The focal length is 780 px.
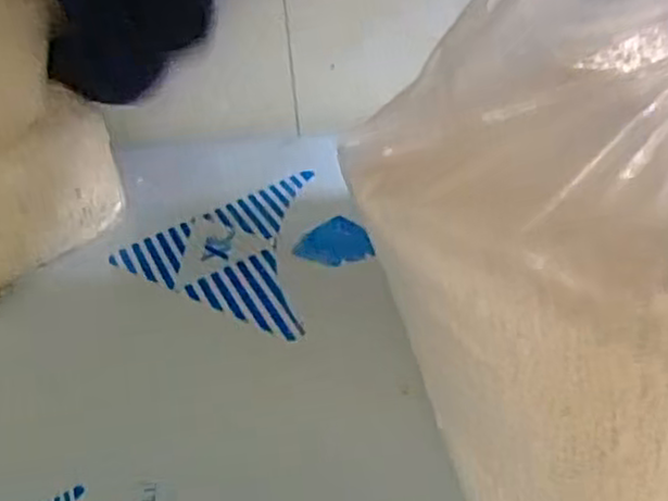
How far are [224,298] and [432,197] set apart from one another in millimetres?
170

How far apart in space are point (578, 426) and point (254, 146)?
372 mm

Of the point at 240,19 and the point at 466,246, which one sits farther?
the point at 240,19

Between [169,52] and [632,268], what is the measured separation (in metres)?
0.39

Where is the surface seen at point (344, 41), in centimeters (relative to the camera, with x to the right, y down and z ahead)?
(0.7, -14.1, 53.3)

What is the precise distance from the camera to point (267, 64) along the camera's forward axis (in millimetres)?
533

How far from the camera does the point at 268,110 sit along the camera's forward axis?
0.54 m

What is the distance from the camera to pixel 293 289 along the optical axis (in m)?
0.39

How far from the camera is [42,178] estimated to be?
417mm

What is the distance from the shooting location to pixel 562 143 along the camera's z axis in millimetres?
243

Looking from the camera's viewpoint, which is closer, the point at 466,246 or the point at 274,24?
the point at 466,246

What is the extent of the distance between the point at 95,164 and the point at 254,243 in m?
0.11

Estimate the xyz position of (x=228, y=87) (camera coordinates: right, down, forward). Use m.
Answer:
(-0.072, -0.111, 0.534)

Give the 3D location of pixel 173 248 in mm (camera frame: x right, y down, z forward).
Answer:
(-92, -1, 442)

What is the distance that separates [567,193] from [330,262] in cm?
20.5

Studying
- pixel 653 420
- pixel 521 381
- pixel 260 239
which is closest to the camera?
pixel 653 420

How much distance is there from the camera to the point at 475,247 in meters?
0.23

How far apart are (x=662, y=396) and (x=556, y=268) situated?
41 mm

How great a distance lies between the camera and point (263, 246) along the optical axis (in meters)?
0.43

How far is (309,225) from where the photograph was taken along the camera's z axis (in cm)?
44.6

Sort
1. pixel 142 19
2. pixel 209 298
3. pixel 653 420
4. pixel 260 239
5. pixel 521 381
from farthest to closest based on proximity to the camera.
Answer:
pixel 142 19 > pixel 260 239 > pixel 209 298 > pixel 521 381 > pixel 653 420

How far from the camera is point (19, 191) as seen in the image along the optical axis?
40.4 centimetres

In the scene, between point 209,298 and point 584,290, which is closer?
point 584,290
